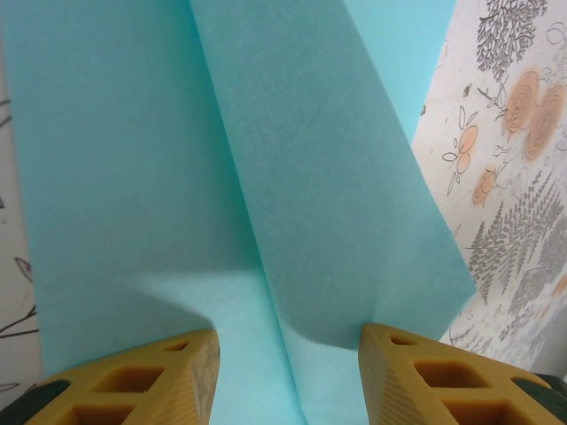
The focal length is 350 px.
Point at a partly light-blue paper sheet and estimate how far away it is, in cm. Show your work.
Position in the image: (144, 241)
Opposite edges: (26, 212), (438, 212)
Size in pixels = 438 - 26 = 412 px
Actual size ≈ 8.8 cm
Distance from the camera = focal length × actual size / size in pixels = 350 × 8.8 / 412 = 7.5 cm
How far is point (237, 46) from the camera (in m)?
0.06
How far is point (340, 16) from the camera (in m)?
0.07
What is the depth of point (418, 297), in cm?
9.6
